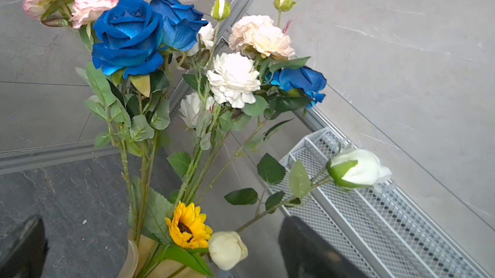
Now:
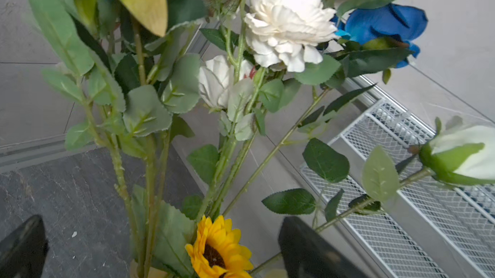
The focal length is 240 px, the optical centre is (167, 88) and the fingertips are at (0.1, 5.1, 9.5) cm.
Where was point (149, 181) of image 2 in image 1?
[143, 172]
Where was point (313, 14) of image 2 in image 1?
[243, 76]
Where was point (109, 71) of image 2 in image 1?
[123, 105]
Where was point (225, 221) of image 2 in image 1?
[195, 207]
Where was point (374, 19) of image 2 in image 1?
[293, 76]
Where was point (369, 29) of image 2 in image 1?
[289, 82]
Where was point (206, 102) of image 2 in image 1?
[185, 122]
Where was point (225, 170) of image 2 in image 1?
[194, 170]
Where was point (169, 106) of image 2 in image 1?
[154, 125]
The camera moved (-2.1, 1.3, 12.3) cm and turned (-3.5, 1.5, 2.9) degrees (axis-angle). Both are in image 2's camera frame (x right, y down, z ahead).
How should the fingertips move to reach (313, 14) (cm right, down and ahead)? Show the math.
Same point in image 1: (243, 76)
Lens distortion: small
With the camera's turn undone = (243, 76) rotated by (3.5, -1.5, -2.9) degrees = (235, 58)
Parallax in x = 235 - 313 = -78 px
Pixels from centre = 235 - 167 = 68 px
Depth = (focal length * move right - pixels from centre * move ahead) / parallax = (240 * (-2.1) - 68 * 12.3) / (-78) = (-504 - 836.4) / (-78) = -1340.4 / (-78) = 17.2 cm
Right of the camera ≈ 10.5 cm
Down from the camera ≈ -5.0 cm
Offset = (right, down, depth) - fingertips = (10.5, -5.0, 17.2) - (0.1, 5.1, 9.5) = (10.4, -10.1, 7.7) cm
Would closing now pinch that exact spot? no
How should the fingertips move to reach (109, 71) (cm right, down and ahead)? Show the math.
Same point in image 1: (123, 105)
Lens distortion: small, but non-square pixels can throw off triangulation
Depth by eye ≈ 12.8 cm
Right of the camera = (x - centre x) * depth / focal length = (109 - 167) * 12.8 / 240 = -3.1 cm
Down from the camera = (y - centre y) * depth / focal length = (71 - 88) * 12.8 / 240 = -0.9 cm
Offset = (right, down, depth) - fingertips = (-3.1, -0.9, 12.8) - (0.1, 5.1, 9.5) = (-3.2, -6.0, 3.3) cm
Would closing now pinch that exact spot? no
